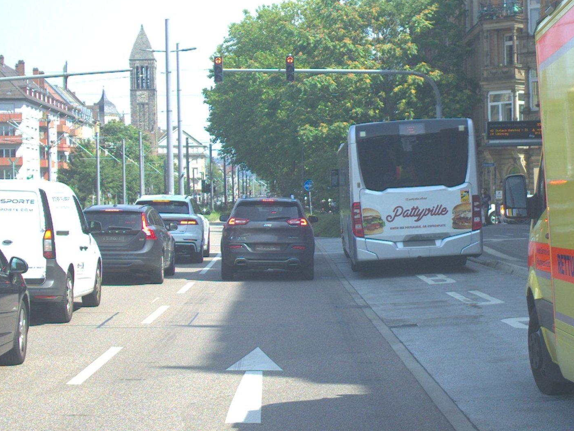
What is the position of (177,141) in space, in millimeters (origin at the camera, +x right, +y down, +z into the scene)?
(-5128, -3455, 65551)

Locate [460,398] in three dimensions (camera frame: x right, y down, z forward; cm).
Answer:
(136, 142, 1094)

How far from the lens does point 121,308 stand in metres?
20.1

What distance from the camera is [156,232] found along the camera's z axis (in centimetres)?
2539

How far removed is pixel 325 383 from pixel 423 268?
58.8 feet

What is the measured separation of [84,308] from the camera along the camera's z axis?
1791cm

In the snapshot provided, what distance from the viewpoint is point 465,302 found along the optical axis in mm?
19967

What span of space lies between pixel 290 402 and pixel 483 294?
11288mm

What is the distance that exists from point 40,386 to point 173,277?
1452cm

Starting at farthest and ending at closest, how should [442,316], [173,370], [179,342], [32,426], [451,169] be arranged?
[451,169] → [442,316] → [179,342] → [173,370] → [32,426]

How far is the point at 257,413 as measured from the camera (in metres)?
10.1

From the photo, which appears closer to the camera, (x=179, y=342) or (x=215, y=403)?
(x=215, y=403)

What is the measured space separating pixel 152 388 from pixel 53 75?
3353cm

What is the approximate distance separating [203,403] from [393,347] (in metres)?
4.56

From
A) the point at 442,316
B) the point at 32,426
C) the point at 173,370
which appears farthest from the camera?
the point at 442,316

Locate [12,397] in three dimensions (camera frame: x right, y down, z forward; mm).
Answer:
(-2142, 1408, 10886)

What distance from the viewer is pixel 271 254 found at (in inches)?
1054

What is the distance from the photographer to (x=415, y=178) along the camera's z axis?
26937 mm

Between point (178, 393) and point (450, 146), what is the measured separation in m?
16.6

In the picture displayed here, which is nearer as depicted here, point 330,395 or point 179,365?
point 330,395

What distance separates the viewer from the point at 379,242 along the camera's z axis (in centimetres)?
2697

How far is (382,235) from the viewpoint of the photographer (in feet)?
88.5
